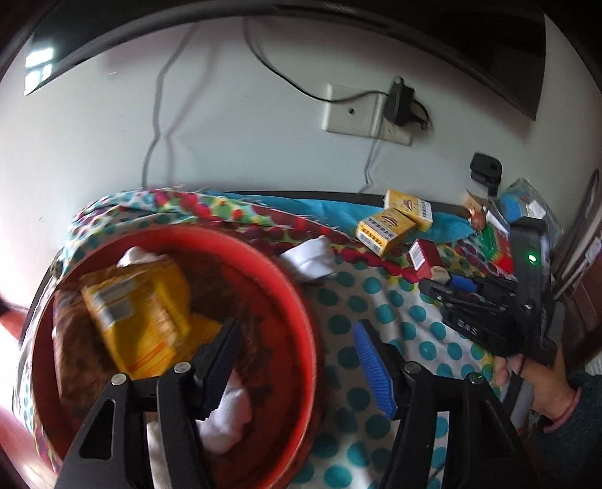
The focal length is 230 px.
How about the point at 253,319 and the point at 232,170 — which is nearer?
the point at 253,319

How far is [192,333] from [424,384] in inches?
6.71

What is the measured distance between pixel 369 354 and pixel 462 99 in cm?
51.6

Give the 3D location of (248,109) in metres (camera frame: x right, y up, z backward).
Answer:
(-0.078, 0.237, -0.304)

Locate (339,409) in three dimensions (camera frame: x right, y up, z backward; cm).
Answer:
(3.4, -12.2, -15.8)

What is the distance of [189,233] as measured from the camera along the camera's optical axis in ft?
0.867

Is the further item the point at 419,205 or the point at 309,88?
the point at 419,205

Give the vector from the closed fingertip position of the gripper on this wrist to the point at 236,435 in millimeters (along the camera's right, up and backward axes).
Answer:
(-46, -97, -2)

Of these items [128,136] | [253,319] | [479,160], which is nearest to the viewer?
[253,319]

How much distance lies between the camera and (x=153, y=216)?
1.021 feet

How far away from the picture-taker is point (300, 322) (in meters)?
0.200

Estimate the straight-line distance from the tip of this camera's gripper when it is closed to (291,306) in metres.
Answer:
0.086

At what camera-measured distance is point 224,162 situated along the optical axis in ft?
1.189

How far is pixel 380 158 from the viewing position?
39.1 centimetres

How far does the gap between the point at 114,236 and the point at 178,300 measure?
0.635 feet

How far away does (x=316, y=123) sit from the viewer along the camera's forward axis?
0.334 m

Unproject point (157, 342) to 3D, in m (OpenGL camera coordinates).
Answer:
(-0.114, -0.068, -0.156)

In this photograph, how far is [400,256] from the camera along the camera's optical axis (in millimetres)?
313

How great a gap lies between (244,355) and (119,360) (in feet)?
0.385

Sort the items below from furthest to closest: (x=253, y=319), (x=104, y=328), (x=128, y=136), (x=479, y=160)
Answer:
(x=479, y=160) → (x=128, y=136) → (x=253, y=319) → (x=104, y=328)

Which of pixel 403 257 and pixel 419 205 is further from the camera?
pixel 419 205

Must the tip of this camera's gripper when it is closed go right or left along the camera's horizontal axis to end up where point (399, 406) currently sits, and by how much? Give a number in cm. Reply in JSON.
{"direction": "right", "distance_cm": 3.4}

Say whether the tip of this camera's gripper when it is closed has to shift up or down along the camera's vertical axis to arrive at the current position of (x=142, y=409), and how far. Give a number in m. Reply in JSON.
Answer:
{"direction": "down", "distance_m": 0.020}

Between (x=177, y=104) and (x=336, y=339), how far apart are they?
405 millimetres

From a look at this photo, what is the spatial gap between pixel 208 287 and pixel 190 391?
195 millimetres

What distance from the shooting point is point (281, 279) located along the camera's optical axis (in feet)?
0.728

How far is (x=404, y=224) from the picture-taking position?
31.9cm
